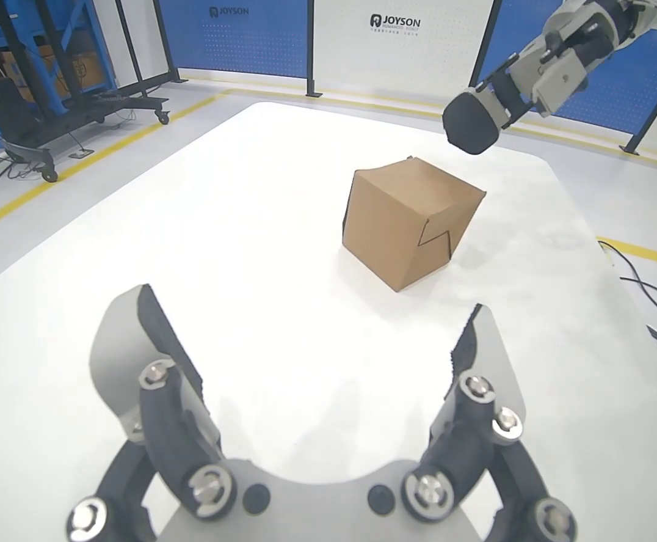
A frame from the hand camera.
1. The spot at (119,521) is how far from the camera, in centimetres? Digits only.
5.8
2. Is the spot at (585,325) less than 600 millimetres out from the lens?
Yes
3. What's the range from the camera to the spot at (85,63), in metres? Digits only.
2.240
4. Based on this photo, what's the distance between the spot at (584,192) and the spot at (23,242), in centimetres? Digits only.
304.9
